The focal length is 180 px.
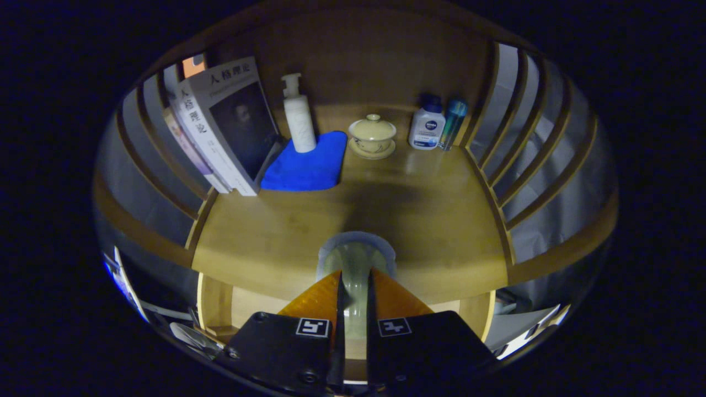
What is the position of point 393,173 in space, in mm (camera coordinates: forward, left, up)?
(320, -64, 66)

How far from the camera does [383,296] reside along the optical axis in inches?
3.90

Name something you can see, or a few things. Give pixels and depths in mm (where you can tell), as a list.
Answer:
- pale glazed cup [357, 263]
- desk [430, 232]: 252 mm

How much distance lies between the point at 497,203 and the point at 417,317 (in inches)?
11.32

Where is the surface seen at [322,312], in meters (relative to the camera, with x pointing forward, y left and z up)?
(0.081, 0.019, -0.067)

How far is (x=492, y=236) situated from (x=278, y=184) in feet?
1.250

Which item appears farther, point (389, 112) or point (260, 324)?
point (389, 112)

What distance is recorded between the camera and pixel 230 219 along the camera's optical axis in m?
0.265

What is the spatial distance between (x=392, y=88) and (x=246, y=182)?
32.1cm

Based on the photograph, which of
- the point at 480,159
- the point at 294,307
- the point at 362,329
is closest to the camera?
the point at 294,307

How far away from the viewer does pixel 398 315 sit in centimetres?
7.7

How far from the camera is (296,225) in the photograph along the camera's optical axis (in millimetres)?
261

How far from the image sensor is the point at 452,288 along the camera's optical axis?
7.89 inches

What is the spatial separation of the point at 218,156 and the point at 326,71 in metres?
0.243

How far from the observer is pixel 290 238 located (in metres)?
0.249

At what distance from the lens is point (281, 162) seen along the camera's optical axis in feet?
1.038

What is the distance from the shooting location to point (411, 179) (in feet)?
1.023

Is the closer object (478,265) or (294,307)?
(294,307)
